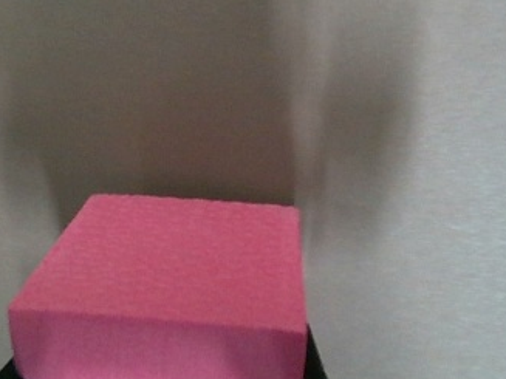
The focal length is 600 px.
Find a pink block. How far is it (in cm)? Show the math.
Pixel: (161, 317)
Edge pixels: (14, 351), (305, 351)
Apparent size = 305 − 14 = 291 px
Real size ≈ 5.8 cm
Depth = focal length × real size ÷ apparent size = 600 × 5.8 ÷ 291 = 12.0 cm
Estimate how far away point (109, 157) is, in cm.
18.0
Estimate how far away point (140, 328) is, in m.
0.12
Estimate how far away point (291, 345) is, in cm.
11.4
